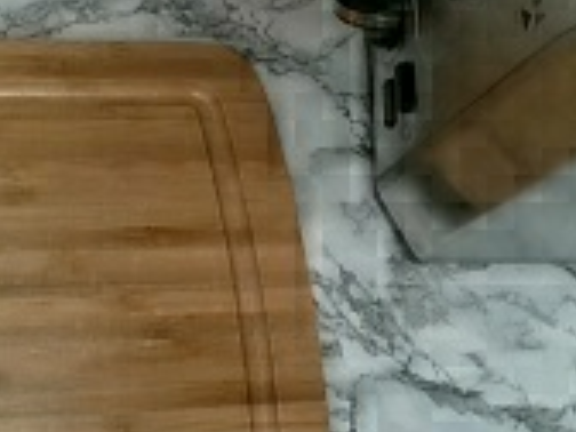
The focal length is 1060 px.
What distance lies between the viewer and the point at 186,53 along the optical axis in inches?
14.20

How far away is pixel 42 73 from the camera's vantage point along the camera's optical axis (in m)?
0.349

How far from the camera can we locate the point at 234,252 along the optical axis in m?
0.351

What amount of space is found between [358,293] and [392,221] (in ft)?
0.097

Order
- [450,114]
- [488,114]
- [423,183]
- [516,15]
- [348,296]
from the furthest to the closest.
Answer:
[348,296]
[423,183]
[450,114]
[488,114]
[516,15]

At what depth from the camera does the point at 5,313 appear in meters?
0.330

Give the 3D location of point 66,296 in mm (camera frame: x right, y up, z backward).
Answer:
(-70, -26, -335)

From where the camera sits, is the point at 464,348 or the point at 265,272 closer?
the point at 265,272

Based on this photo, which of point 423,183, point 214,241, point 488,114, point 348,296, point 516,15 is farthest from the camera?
point 348,296

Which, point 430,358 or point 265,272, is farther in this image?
point 430,358

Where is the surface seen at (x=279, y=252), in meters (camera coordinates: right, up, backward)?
(-0.003, -0.012, -0.353)

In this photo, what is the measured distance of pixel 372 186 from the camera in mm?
385

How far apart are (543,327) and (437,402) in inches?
1.94

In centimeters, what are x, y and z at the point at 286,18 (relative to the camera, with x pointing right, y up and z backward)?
(-0.1, 7.4, -39.2)

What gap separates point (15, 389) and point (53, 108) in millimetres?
92

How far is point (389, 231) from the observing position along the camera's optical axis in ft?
1.254

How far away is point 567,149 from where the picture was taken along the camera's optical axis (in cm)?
25.4

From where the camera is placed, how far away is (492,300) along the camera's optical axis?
1.262 feet

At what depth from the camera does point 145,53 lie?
1.174 feet

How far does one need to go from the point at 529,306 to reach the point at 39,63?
0.193 m

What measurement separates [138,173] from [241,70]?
0.052m

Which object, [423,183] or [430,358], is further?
[430,358]
